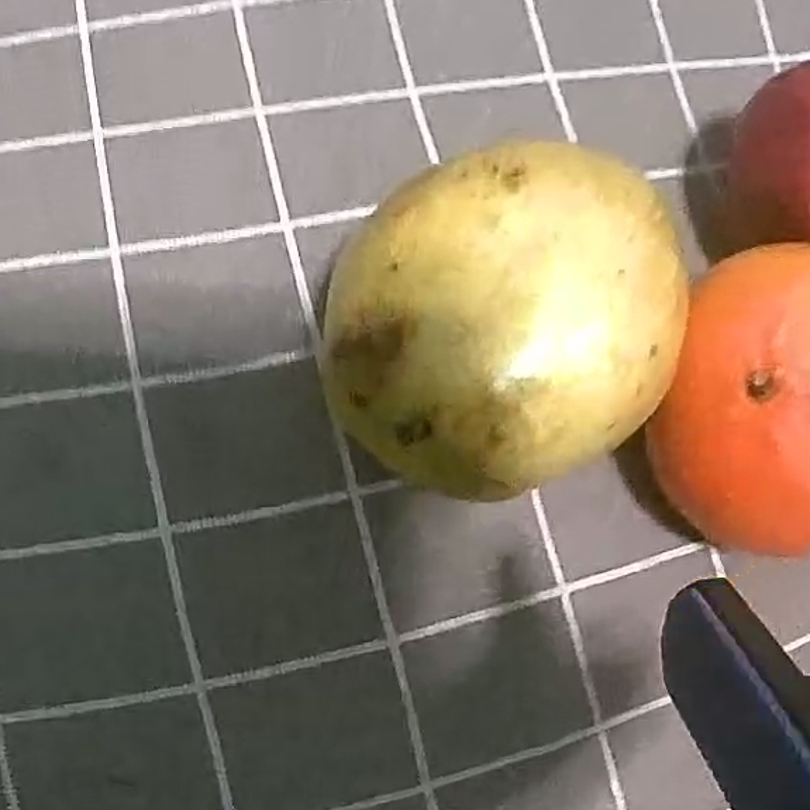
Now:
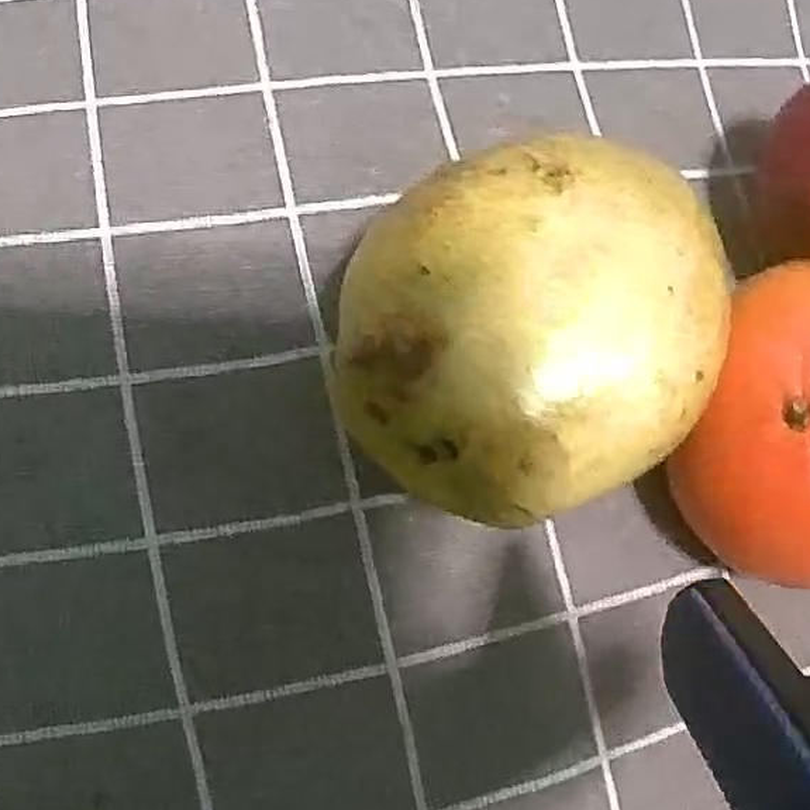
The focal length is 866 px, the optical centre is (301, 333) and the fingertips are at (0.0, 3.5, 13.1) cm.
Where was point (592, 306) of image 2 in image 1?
[549, 291]
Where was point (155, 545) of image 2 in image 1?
[168, 534]
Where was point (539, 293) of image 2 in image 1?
[500, 281]
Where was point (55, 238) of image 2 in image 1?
[70, 258]
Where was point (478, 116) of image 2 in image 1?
[459, 129]
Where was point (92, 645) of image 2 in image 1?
[111, 629]
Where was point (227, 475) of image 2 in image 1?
[234, 469]
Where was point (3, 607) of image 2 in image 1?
[27, 596]
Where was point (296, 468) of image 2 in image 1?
[297, 461]
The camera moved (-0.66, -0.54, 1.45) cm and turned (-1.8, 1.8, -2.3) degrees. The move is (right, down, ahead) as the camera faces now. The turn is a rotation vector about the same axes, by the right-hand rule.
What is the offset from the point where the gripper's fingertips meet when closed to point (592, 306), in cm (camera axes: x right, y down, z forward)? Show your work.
Same point in image 1: (549, 291)
Lens distortion: small
Without the rotation = (549, 291) rotated by (1.8, -1.8, 2.3) degrees = (522, 274)
Shift in x = 522 − 592 = -70 px
Pixels from centre = 522 − 301 = 221 px
Depth = (focal length × move right − pixels from centre × move ahead) ÷ shift = (866 × (-0.66) − 221 × 1.45) ÷ (-70) = (-571.56 − 320.45) ÷ (-70) = -892.01 ÷ (-70) = 12.7 cm
Right of the camera = (x − centre x) × depth ÷ focal length = (592 − 301) × 12.7 ÷ 866 = 4.3 cm
Down from the camera = (y − centre y) × depth ÷ focal length = (306 − 333) × 12.7 ÷ 866 = -0.4 cm
Offset = (right, down, depth) − fingertips = (4.3, -0.4, 12.7) − (0.0, 3.5, 13.1) = (4.3, -3.9, -0.4) cm
Is that point where the fingertips would close? no
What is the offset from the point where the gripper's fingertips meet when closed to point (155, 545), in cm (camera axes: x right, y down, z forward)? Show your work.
Same point in image 1: (168, 534)
Lens distortion: small
Without the rotation = (168, 534) rotated by (1.8, -1.8, 2.3) degrees = (134, 501)
Shift in y = 501 − 545 = -44 px
Pixels from centre = 501 − 333 = 168 px
Depth = (focal length × move down − pixels from centre × move ahead) ÷ shift = (866 × (-0.54) − 168 × 1.45) ÷ (-44) = (-467.64 − 243.6) ÷ (-44) = -711.24 ÷ (-44) = 16.2 cm
Right of the camera ≈ -2.8 cm
Down from the camera ≈ 4.1 cm
Offset = (right, down, depth) − fingertips = (-2.8, 4.1, 16.2) − (0.0, 3.5, 13.1) = (-2.8, 0.6, 3.1) cm
Is that point where the fingertips would close? no
